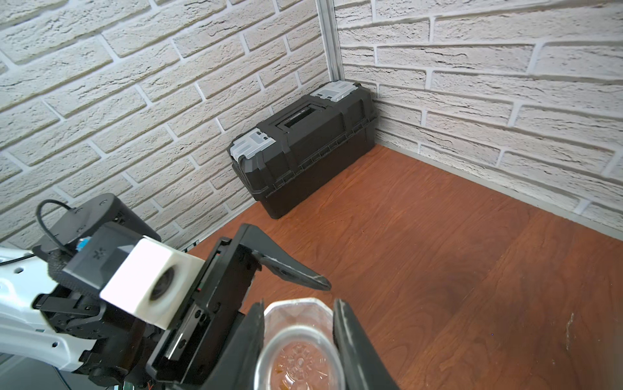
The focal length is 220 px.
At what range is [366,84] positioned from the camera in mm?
627

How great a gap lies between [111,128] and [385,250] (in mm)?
649

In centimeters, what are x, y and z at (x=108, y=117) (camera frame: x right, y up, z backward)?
(-41.8, 15.0, -47.6)

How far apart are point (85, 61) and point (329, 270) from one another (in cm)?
62.2

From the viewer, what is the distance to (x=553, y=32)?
1.005 feet

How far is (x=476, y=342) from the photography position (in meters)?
0.319

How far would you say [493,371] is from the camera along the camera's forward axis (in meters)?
0.295

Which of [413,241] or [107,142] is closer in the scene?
[413,241]

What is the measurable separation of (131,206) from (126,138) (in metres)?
0.168

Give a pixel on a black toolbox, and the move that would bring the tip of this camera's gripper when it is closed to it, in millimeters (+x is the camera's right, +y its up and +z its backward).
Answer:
(303,145), offset (7, 156, -446)

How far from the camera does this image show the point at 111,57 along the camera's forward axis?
442 millimetres

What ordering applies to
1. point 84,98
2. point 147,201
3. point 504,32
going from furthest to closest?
point 147,201, point 84,98, point 504,32

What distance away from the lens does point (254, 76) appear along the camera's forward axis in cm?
61.0

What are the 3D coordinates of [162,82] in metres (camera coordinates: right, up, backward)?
(-0.317, 0.234, -0.502)

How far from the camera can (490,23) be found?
35.2cm

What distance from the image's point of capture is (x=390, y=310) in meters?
0.378

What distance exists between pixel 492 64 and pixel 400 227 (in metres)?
0.317

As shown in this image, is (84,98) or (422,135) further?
(422,135)
